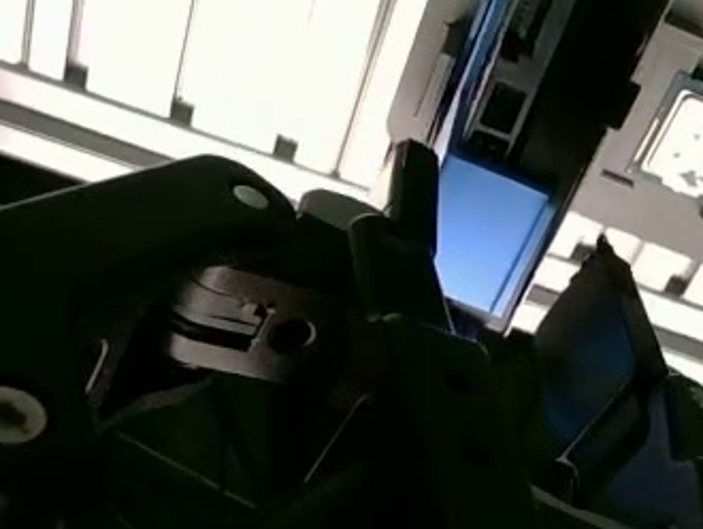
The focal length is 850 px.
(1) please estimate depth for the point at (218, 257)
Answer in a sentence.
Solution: Measured from the camera, the point at (218, 257) is 0.102 m away.
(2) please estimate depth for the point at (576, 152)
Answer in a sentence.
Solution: Measured from the camera, the point at (576, 152) is 0.142 m away.
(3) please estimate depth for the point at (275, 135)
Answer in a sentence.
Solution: Measured from the camera, the point at (275, 135) is 0.319 m away.
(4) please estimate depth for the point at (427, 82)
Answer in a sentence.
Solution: Measured from the camera, the point at (427, 82) is 0.293 m away.
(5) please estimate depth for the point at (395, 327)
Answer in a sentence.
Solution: Measured from the camera, the point at (395, 327) is 0.094 m away.
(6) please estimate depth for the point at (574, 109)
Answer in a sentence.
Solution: Measured from the camera, the point at (574, 109) is 0.139 m away.
